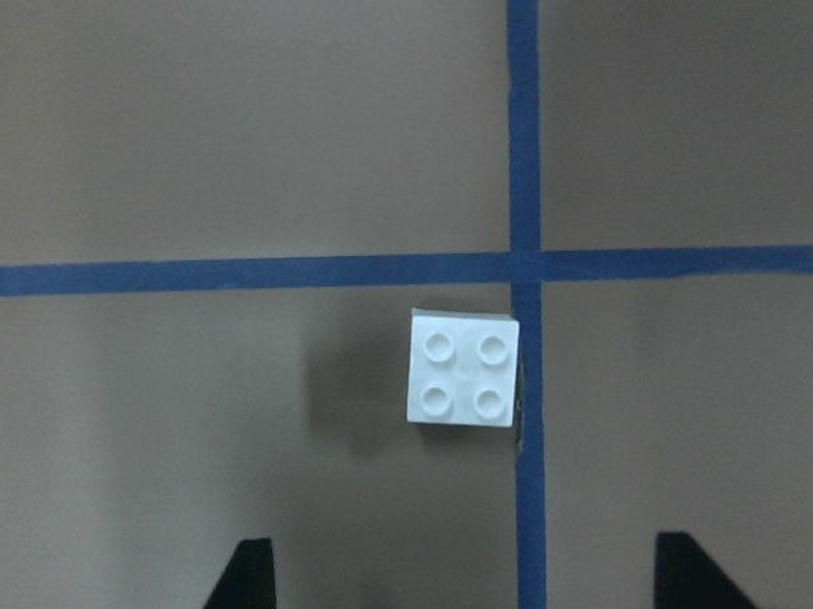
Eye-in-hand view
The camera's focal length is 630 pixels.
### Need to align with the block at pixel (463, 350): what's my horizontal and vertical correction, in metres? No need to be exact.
right: 0.00 m / up: 0.05 m

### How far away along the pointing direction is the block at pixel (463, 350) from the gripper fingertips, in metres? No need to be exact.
approx. 0.03 m

